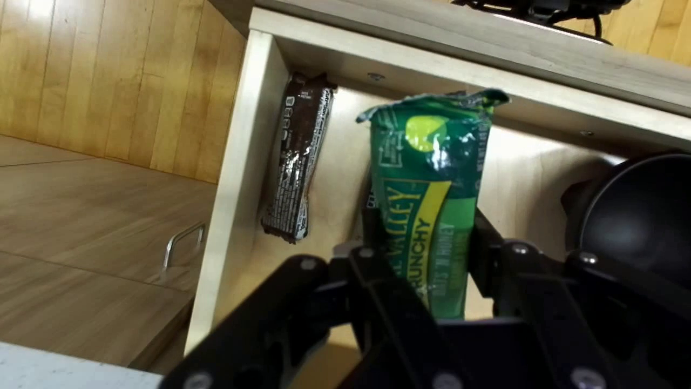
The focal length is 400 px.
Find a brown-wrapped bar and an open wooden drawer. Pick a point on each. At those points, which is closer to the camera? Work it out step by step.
Brown-wrapped bar: at (297, 156), depth ≈ 29.5 cm
Open wooden drawer: at (229, 178), depth ≈ 23.5 cm
Depths: 23.5 < 29.5
Answer: open wooden drawer
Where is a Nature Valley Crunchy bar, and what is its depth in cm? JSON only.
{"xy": [431, 206], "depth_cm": 14.6}
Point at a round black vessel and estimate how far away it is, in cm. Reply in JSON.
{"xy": [642, 216], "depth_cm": 29.9}
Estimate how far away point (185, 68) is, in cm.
101.4
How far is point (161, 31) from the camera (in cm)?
100.7
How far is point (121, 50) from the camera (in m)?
1.010
